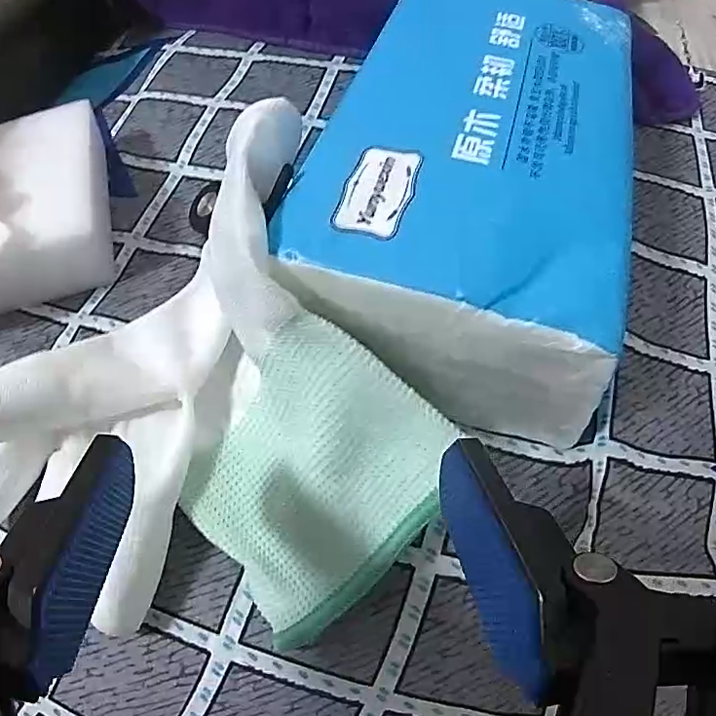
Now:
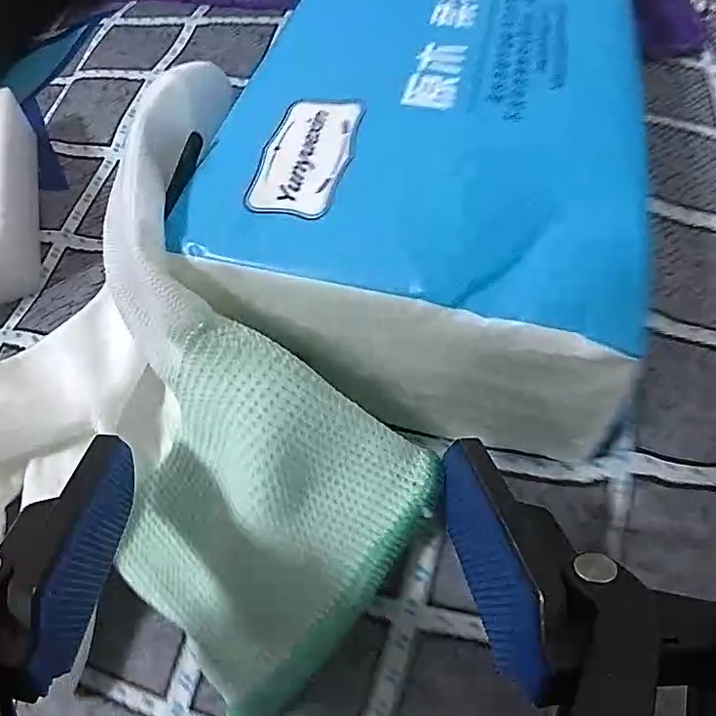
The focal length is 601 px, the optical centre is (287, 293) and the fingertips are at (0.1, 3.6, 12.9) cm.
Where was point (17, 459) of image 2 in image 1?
[105, 420]
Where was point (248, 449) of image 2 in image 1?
[315, 420]
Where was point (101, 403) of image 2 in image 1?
[184, 378]
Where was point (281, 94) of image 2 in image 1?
[356, 140]
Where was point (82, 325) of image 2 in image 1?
[170, 313]
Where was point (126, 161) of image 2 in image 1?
[232, 182]
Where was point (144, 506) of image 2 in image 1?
[220, 461]
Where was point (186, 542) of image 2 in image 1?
[254, 493]
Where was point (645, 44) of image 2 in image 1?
[642, 114]
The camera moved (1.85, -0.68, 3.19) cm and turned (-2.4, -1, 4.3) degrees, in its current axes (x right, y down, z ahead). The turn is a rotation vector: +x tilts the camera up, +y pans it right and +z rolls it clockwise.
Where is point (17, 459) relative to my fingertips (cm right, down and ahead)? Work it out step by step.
In image 1: (105, 420)
Lens distortion: too large to triangulate
Depth by eye: about 12.7 cm
Right of the camera: about -6.3 cm
Down from the camera: about 3.9 cm
From the fingertips = (right, down, depth) - fingertips = (-6.3, 3.9, 12.7) - (0.1, 3.6, 12.9) = (-6.4, 0.3, -0.2) cm
Would the fingertips close on that exact spot? no
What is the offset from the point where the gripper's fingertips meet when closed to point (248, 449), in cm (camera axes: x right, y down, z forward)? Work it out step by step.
In image 1: (315, 420)
Lens distortion: small
With the camera's turn undone = (315, 420) rotated by (2.4, 1, -4.3) degrees = (334, 391)
Shift in x = 334 - 248 = 86 px
Pixels from centre = 334 - 287 = 47 px
Depth = (focal length * move right - pixels from centre * move ahead) / shift = (601 * 1.85 - 47 * 3.19) / 86 = (1111.85 - 149.93) / 86 = 961.92 / 86 = 11.2 cm
Right of the camera = (x - centre x) * depth / focal length = (248 - 287) * 11.2 / 601 = -0.7 cm
Down from the camera = (y - centre y) * depth / focal length = (449 - 293) * 11.2 / 601 = 2.9 cm
From the fingertips = (right, down, depth) - fingertips = (-0.7, 2.9, 11.2) - (0.1, 3.6, 12.9) = (-0.8, -0.7, -1.7) cm
Would the fingertips close on that exact spot? maybe
